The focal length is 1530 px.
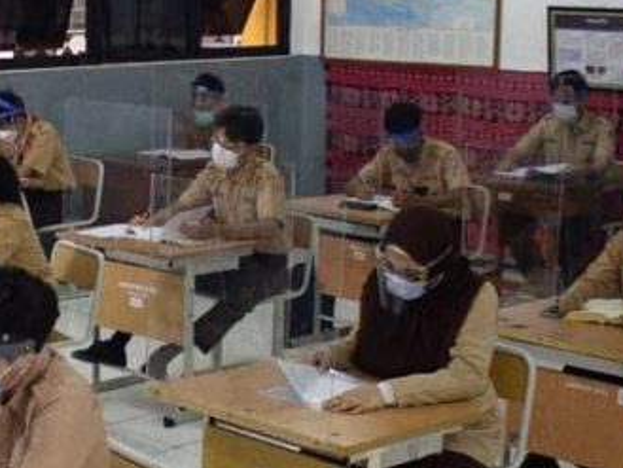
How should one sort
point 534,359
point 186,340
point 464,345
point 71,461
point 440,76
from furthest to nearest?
point 440,76 > point 186,340 > point 534,359 > point 464,345 > point 71,461

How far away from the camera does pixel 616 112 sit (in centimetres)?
843

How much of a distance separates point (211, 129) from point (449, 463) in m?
3.48

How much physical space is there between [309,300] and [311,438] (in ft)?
12.4

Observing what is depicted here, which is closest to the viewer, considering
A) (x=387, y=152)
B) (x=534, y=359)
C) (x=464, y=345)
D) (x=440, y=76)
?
(x=464, y=345)

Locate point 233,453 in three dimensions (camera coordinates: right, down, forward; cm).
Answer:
(-20, 57, 402)

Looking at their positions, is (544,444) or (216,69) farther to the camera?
(216,69)

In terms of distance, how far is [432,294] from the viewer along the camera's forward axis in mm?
4101

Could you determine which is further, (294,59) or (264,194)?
(294,59)

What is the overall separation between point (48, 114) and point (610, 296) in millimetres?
4234

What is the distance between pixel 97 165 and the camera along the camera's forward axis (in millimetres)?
7776

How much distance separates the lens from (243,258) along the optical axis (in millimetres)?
6239

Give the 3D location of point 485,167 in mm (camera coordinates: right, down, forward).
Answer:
(836, -321, 7718)

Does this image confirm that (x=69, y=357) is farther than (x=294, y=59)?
No

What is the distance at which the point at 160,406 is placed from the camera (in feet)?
20.7

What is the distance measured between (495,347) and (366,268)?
2664 mm

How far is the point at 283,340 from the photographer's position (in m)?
6.80

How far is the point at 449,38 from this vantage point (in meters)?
9.17

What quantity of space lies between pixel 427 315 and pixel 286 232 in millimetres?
2339

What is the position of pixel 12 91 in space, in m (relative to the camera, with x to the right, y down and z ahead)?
(-1.59, -0.77, 8.11)

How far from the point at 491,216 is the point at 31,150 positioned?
221cm

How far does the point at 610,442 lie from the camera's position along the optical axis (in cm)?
485

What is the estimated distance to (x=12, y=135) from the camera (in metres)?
7.31
